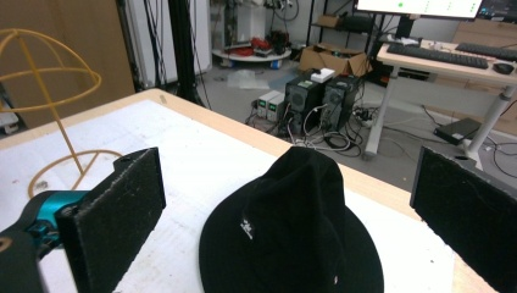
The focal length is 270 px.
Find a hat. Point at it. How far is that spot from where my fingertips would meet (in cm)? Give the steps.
Where the fingertips would meet: pixel (279, 161), depth: about 11.2 cm
Hat: pixel (293, 238), depth: about 29.1 cm
Forward = object depth - fingertip depth = 29.1 - 11.2 = 17.9 cm
Right of the fingertips: about 2.9 cm
Down from the fingertips: about 9.5 cm
Straight-line distance = sqrt(forward^2 + right^2 + down^2) = sqrt(17.9^2 + 2.9^2 + 9.5^2) = 20.5 cm
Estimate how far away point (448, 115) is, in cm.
228.0
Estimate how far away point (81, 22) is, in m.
1.727
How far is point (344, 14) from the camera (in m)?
3.044
